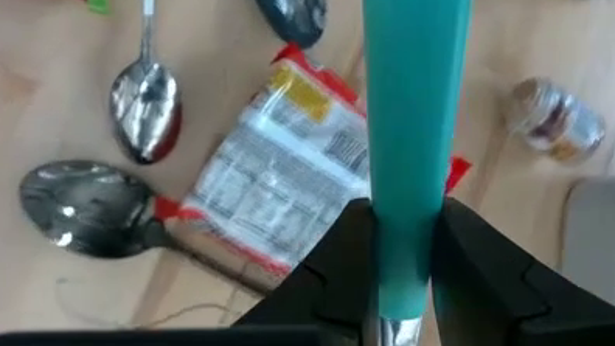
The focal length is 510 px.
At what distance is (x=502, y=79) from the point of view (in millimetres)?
329

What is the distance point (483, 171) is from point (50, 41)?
0.863ft

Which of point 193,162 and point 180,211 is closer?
point 180,211

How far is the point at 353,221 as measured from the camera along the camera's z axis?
0.095 meters

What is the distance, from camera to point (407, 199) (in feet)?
0.295

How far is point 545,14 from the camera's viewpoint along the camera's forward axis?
335mm

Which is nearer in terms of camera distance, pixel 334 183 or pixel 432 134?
pixel 432 134

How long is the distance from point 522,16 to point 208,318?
280mm

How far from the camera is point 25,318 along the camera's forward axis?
10.60 inches

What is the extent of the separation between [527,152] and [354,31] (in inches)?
5.82

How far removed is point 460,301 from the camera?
0.270ft

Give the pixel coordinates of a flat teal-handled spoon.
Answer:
(424, 51)

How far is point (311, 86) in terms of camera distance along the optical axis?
0.262 metres

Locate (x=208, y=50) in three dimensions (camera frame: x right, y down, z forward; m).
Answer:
(-0.053, -0.068, 0.281)

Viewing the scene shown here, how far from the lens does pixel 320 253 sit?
8.2 centimetres

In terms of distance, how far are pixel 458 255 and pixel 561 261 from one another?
1.034ft

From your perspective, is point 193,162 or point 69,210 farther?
point 193,162

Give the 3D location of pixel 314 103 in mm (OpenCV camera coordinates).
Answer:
(4, -37, 263)
